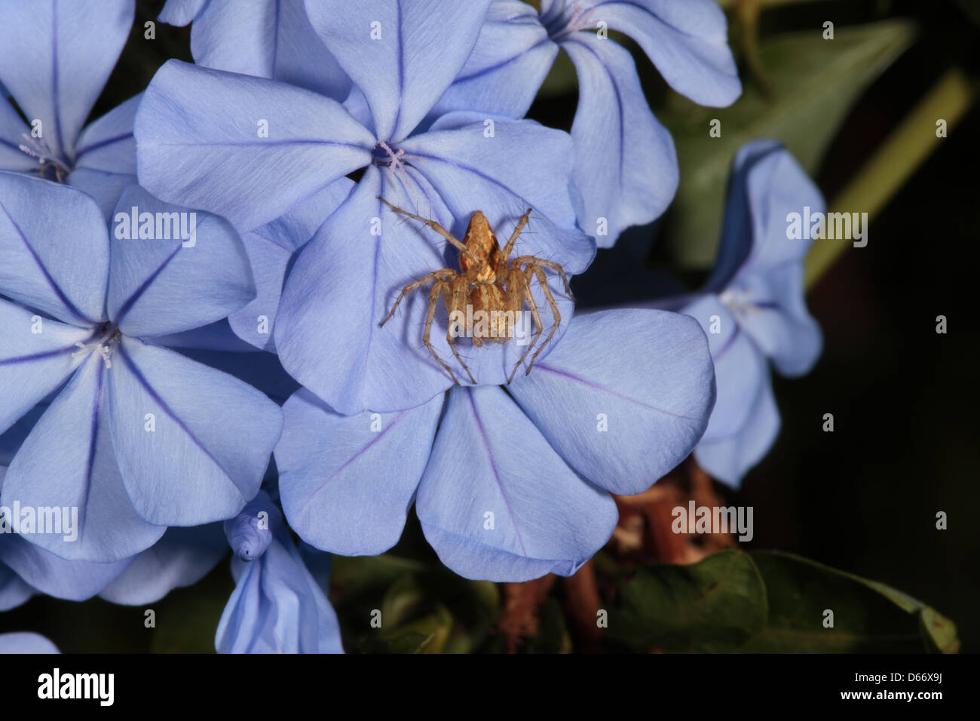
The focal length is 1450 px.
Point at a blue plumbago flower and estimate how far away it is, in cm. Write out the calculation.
Position in the image: (508, 453)
Edges: (287, 518), (714, 388)
Span in the image = √((714 - 287)² + (518 - 388)²) = 446 px
True span ≈ 3.1 cm
Distance from the camera = focal length · true span / span in the image = 1450 · 3.1 / 446 = 10.1 cm
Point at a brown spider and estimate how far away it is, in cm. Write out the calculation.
Position in the image: (484, 289)
Edges: (378, 198), (547, 342)
Span in the image = √((547 - 378)² + (342 - 198)²) = 222 px
True span ≈ 1.5 cm
Distance from the camera = focal length · true span / span in the image = 1450 · 1.5 / 222 = 9.8 cm
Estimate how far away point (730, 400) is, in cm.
12.2
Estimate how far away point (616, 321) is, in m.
0.102
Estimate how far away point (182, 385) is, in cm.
9.6
